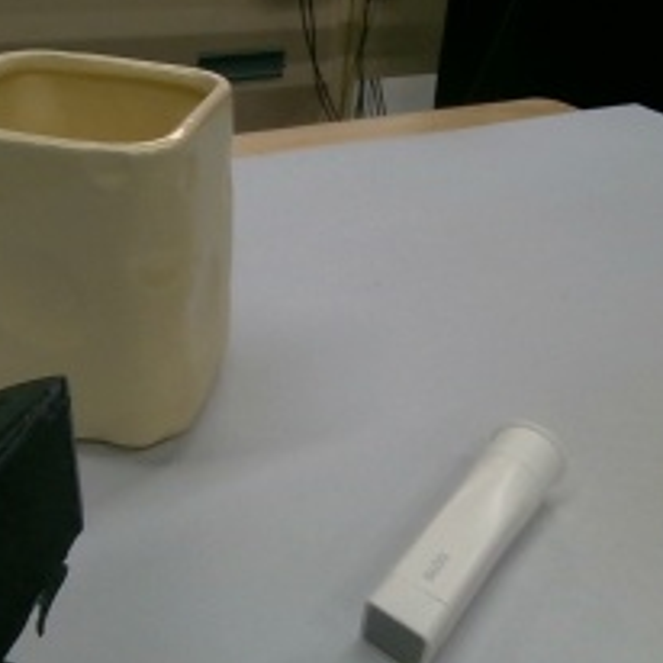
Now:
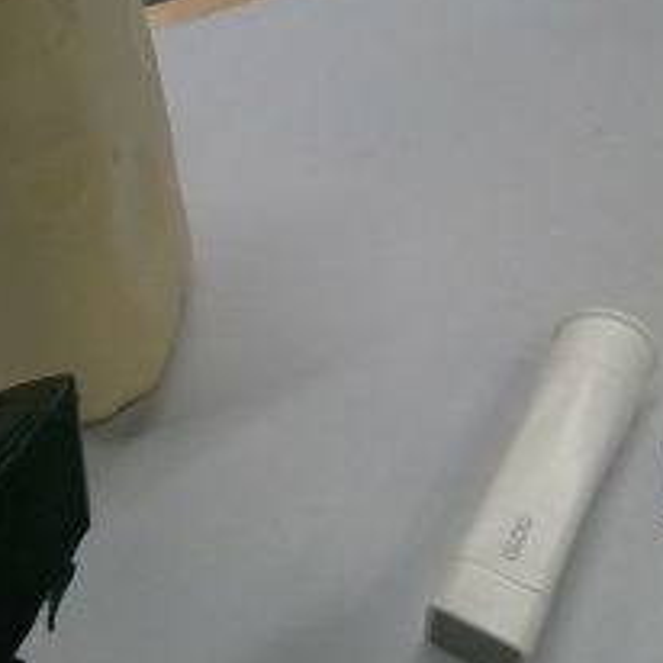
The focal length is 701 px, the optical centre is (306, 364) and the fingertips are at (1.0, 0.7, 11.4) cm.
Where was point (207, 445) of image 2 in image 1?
[218, 480]
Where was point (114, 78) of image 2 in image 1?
[209, 211]
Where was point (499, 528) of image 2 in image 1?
[423, 558]
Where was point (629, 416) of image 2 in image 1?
[536, 506]
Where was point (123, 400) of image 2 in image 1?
[162, 435]
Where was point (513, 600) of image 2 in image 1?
[426, 606]
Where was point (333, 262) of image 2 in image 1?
[336, 361]
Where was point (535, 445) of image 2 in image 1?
[462, 508]
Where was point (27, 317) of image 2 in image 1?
[113, 356]
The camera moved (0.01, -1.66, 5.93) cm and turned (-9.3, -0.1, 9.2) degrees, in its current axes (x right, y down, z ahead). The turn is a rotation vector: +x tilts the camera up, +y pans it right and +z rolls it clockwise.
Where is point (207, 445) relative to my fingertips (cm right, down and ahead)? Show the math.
Match in image 1: (218, 480)
Lens distortion: small
With the camera's turn undone = (218, 480) rotated by (9.3, 0.1, -9.2) degrees = (231, 378)
Disparity in y = 378 - 445 = -67 px
Pixels from centre = 378 - 364 = 14 px
Depth = (focal length * move down - pixels from centre * move ahead) / disparity = (701 * (-1.66) - 14 * 5.93) / (-67) = (-1163.66 - 83.02) / (-67) = -1246.68 / (-67) = 18.6 cm
Right of the camera = (x - centre x) * depth / focal length = (207 - 306) * 18.6 / 701 = -2.6 cm
Down from the camera = (y - centre y) * depth / focal length = (445 - 364) * 18.6 / 701 = 2.1 cm
From the fingertips = (right, down, depth) - fingertips = (-2.6, 2.1, 18.6) - (1.0, 0.7, 11.4) = (-3.6, 1.4, 7.2) cm
If I closed now, would that point be between the fingertips? no
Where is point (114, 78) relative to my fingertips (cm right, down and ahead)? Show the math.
Match in image 1: (209, 211)
Lens distortion: small
With the camera's turn undone = (209, 211) rotated by (9.3, 0.1, -9.2) degrees = (172, 106)
Disparity in x = 172 - 114 = 58 px
Pixels from centre = 172 - 306 = -134 px
Depth = (focal length * move right - pixels from centre * move ahead) / disparity = (701 * 0.01 - (-134) * 5.93) / 58 = (7.01 - (-794.62)) / 58 = 801.63 / 58 = 13.8 cm
Right of the camera = (x - centre x) * depth / focal length = (114 - 306) * 13.8 / 701 = -3.8 cm
Down from the camera = (y - centre y) * depth / focal length = (78 - 364) * 13.8 / 701 = -5.6 cm
From the fingertips = (right, down, depth) - fingertips = (-3.8, -5.6, 13.8) - (1.0, 0.7, 11.4) = (-4.8, -6.3, 2.4) cm
If I closed now, would that point be between the fingertips? no
